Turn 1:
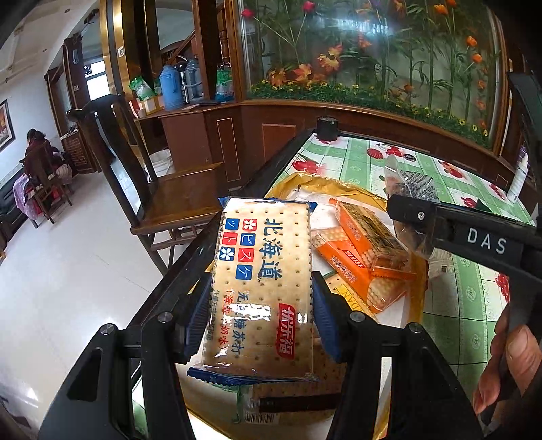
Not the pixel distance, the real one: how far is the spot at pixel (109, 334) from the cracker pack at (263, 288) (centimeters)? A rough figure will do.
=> Looks like 8cm.
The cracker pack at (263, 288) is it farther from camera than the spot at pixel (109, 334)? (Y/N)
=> Y
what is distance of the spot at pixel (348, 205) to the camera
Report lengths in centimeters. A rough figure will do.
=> Approximately 24cm.
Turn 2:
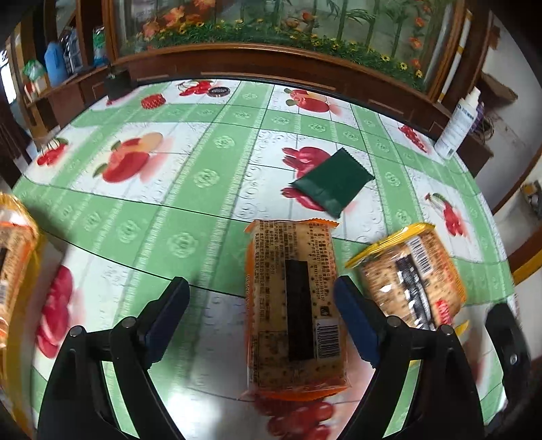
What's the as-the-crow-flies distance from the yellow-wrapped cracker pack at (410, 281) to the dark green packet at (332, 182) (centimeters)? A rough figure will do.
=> About 11cm.
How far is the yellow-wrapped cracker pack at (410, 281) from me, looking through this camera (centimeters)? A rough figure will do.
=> 11cm.
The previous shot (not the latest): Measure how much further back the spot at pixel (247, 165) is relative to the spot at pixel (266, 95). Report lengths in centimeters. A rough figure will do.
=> About 35cm.
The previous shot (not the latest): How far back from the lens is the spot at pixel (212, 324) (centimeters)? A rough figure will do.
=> Depth: 9cm.
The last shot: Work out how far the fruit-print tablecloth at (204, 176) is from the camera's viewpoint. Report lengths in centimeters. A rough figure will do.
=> Around 19cm.
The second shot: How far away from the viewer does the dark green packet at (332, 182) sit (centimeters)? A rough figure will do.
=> Roughly 19cm.
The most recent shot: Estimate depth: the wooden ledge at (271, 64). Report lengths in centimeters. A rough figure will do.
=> The camera is 78cm from the wooden ledge at (271, 64).
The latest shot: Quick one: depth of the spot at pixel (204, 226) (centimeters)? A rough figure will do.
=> Around 16cm.
